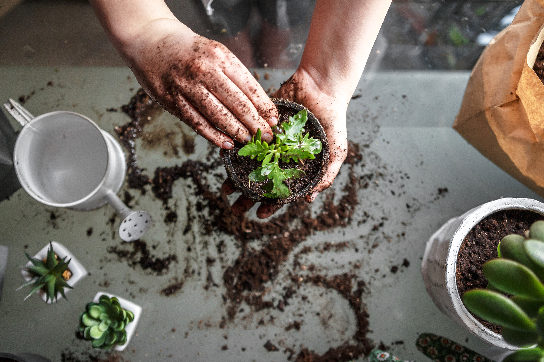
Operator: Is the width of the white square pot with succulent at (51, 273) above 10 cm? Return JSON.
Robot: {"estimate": false}
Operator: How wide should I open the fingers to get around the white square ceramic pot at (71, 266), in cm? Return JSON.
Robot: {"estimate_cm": 7.0}
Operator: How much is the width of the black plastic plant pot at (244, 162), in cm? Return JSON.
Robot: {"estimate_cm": 9.7}
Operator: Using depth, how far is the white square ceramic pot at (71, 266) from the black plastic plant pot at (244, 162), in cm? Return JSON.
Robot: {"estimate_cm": 26.8}
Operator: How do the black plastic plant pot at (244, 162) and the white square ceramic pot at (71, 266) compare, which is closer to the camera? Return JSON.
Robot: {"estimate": "black plastic plant pot"}
